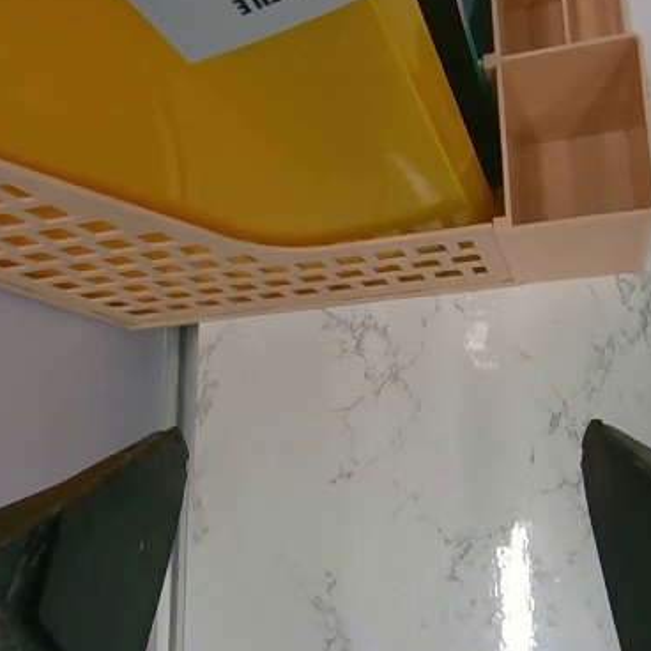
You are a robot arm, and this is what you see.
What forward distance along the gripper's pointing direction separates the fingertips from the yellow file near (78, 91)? Something like 10.6 centimetres.
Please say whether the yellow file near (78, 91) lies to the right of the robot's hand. no
